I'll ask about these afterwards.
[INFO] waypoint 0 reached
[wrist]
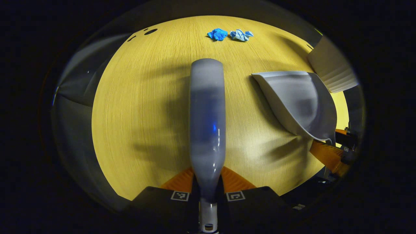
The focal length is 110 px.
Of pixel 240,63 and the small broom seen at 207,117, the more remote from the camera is pixel 240,63.
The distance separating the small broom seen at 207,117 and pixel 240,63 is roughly 150 mm.
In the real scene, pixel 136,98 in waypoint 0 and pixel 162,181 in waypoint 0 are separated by 175 mm, point to point.
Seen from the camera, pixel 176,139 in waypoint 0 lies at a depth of 148 mm.
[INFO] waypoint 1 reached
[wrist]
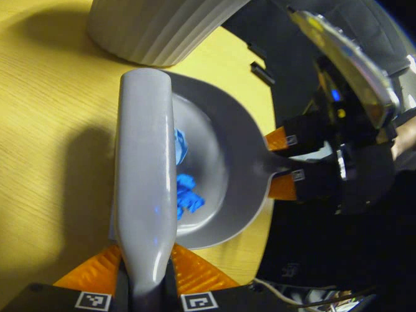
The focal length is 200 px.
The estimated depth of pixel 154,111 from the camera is 119 mm.
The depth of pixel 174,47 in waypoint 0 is 173 mm.
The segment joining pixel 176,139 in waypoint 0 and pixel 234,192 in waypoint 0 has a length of 114 mm.
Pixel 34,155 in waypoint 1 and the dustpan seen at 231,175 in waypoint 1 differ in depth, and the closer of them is pixel 34,155 in waypoint 1.
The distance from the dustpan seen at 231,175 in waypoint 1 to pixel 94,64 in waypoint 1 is 256 mm.
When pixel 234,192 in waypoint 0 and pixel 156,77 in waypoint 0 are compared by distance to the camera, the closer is pixel 234,192 in waypoint 0.
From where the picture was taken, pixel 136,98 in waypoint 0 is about 154 mm away.
